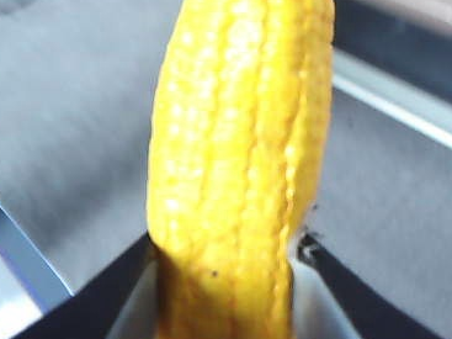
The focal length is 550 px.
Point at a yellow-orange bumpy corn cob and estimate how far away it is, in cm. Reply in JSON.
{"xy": [240, 153], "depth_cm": 10.9}
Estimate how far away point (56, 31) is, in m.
0.645
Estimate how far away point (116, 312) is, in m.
0.090
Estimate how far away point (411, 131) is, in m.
0.446
